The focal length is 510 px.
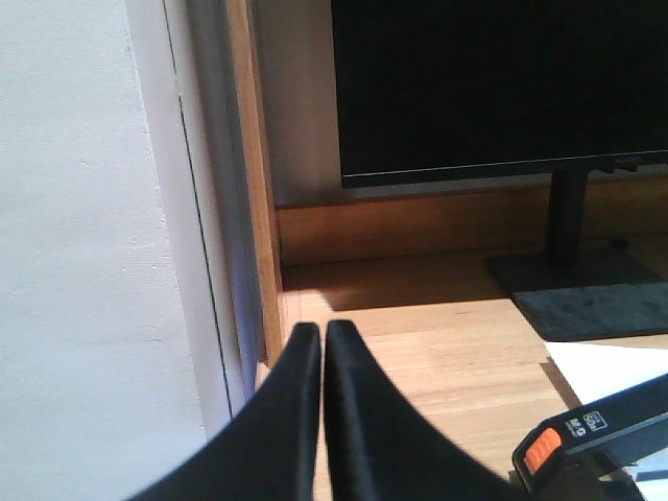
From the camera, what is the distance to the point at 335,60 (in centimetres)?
44.3

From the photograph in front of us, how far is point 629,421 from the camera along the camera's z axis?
0.312 metres

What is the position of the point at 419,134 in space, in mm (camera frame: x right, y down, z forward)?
(91, -88, 467)

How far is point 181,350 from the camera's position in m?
0.462

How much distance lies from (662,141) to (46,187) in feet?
1.743

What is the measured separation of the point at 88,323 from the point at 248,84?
24.2cm

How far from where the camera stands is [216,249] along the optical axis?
56.5cm

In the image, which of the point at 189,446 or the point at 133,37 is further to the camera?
the point at 189,446

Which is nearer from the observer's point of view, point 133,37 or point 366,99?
point 133,37

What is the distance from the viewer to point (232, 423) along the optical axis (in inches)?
3.05

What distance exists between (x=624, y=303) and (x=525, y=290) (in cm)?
9.6

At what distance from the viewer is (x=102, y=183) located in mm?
396

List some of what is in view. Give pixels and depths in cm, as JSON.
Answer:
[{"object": "stapler", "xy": [595, 445], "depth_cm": 30.8}]

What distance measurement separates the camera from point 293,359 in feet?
0.317

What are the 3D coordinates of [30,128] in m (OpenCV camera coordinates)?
(-0.206, -0.074, 0.375)

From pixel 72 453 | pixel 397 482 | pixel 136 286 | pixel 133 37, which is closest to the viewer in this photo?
pixel 397 482

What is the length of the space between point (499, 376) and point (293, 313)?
0.232m

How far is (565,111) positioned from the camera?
18.34 inches
